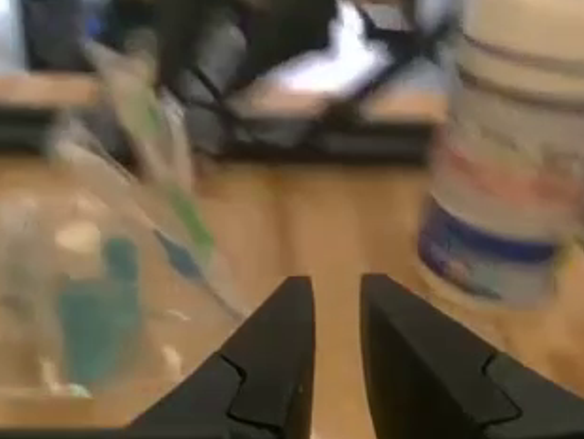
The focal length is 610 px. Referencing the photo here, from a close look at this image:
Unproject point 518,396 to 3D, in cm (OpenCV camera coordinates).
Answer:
(2.4, 1.8, 6.5)

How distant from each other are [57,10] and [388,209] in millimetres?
1562

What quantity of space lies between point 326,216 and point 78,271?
24.6cm

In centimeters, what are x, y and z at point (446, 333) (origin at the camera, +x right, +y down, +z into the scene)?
(2.0, 1.5, 8.1)

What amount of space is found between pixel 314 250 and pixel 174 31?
22.1cm

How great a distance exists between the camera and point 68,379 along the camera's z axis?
0.35m

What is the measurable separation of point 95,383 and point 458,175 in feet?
0.82

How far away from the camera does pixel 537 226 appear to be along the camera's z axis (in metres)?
0.38

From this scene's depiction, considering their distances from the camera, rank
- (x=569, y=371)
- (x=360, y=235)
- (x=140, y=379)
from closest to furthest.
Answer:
(x=140, y=379)
(x=569, y=371)
(x=360, y=235)

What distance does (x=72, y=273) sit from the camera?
1.018 ft

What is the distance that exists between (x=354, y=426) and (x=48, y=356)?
0.18m

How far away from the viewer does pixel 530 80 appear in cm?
32.9

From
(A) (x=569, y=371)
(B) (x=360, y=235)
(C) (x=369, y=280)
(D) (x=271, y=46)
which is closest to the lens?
(C) (x=369, y=280)

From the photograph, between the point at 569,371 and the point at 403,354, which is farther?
the point at 569,371

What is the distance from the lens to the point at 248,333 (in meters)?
0.08

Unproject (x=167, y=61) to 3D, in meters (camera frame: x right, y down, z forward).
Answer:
(-0.061, -0.077, 0.294)

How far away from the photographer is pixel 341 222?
50.7 centimetres

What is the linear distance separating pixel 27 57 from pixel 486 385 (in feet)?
8.23

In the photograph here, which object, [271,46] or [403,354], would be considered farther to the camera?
[271,46]

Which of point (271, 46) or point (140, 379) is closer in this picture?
point (271, 46)

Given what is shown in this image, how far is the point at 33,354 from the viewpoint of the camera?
36.4cm

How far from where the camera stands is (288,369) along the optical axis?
0.231 ft

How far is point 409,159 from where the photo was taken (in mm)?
583
